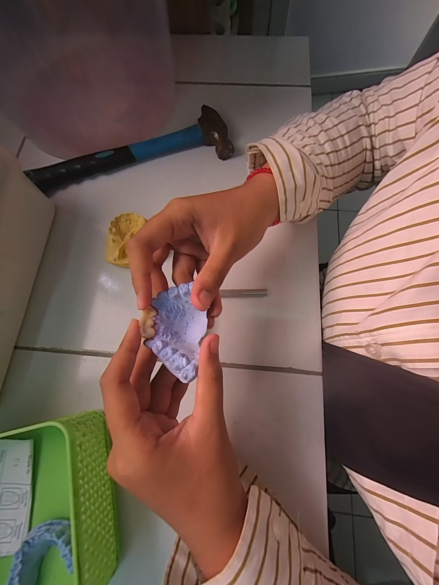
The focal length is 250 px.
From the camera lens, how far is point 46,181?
0.999 feet

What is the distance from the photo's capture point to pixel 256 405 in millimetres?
240

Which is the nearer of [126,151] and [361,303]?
[361,303]

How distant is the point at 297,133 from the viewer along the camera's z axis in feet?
0.762

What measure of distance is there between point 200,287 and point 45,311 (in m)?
0.262

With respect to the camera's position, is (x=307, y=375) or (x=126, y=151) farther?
(x=126, y=151)

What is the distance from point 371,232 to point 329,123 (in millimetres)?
122

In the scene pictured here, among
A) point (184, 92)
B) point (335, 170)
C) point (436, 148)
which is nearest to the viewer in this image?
point (436, 148)

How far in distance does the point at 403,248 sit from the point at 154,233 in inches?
7.03

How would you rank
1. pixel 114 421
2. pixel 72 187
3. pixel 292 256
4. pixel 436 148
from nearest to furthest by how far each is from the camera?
pixel 114 421, pixel 436 148, pixel 292 256, pixel 72 187

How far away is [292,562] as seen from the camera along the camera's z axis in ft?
0.478

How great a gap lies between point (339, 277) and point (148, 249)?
174mm

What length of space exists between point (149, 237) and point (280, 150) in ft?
0.449

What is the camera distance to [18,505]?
20.7 centimetres

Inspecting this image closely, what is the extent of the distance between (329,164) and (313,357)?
0.187 meters

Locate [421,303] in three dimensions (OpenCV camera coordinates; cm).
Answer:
(12.4, 0.7, 15.0)

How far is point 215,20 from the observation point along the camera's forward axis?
0.621 meters

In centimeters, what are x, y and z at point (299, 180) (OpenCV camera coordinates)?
(6.6, -9.2, 20.3)

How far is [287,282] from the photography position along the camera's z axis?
10.76 inches

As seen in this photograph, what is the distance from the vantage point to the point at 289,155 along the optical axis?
204mm

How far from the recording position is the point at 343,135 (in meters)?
0.241

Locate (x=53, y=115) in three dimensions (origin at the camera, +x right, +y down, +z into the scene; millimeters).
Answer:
(-294, -313, 436)

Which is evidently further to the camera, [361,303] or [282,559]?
[361,303]
